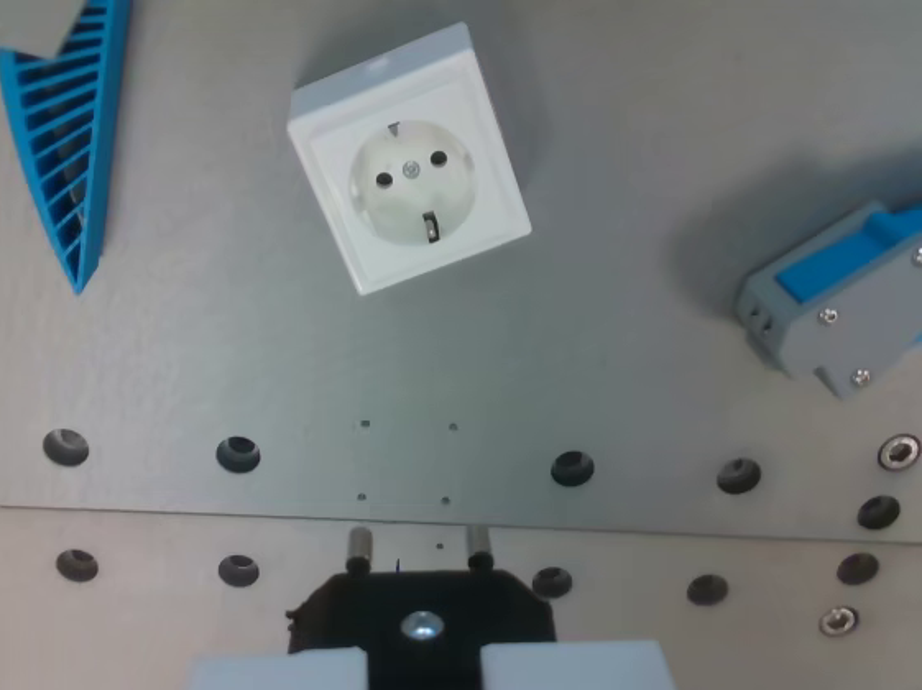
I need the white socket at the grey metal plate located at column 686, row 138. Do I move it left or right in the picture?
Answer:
right
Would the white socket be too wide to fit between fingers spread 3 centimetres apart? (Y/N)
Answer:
Y
